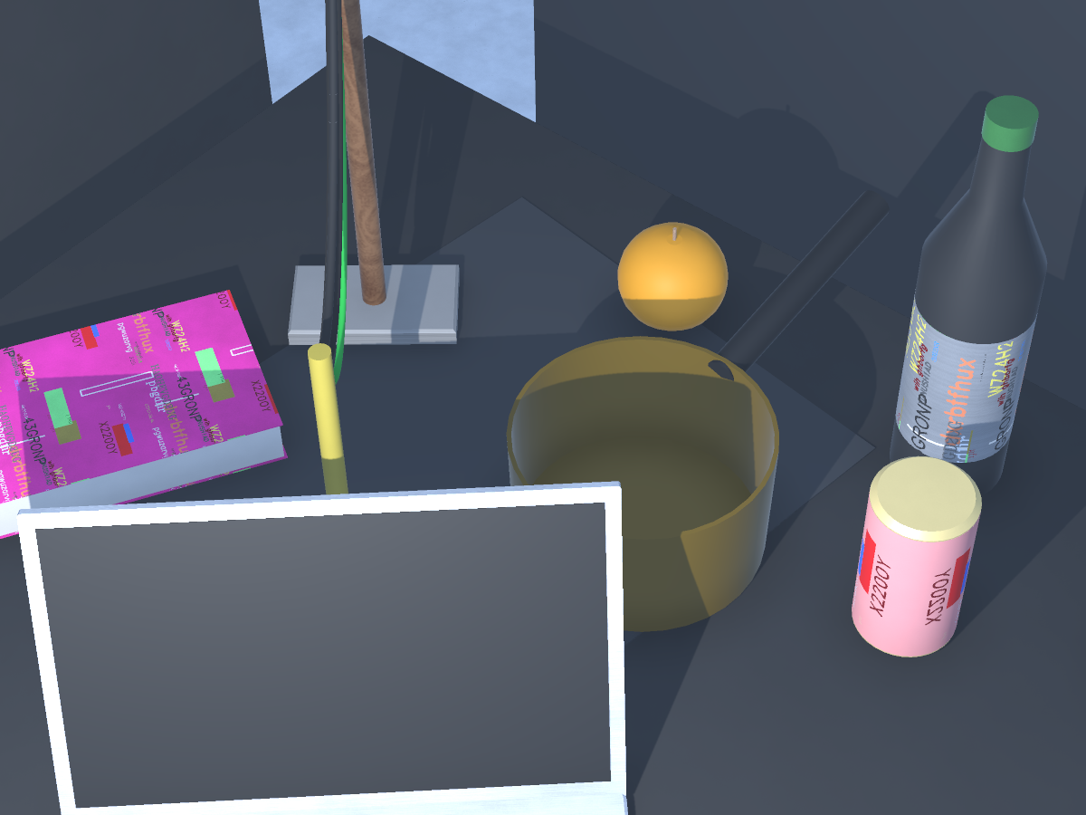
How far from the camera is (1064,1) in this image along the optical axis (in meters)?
1.579

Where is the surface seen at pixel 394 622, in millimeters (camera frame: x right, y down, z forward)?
(-84, 121, 1213)

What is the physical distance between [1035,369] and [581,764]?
734 mm

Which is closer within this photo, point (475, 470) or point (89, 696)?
point (89, 696)

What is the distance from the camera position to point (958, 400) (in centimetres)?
136.0

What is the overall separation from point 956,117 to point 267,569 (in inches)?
30.64

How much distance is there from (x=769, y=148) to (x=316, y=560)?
82.1 cm

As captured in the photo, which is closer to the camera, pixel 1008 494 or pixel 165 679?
pixel 165 679

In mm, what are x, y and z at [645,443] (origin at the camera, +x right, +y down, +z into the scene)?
(70, 24, 1463)

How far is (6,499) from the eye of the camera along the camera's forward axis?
1397 millimetres

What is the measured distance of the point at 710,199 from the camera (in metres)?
1.977

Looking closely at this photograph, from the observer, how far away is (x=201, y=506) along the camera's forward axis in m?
1.179

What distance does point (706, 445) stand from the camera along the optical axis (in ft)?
4.762

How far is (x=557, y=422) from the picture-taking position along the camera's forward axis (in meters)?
1.428

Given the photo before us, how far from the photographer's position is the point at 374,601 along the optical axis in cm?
120.7

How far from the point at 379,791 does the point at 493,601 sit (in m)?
0.142
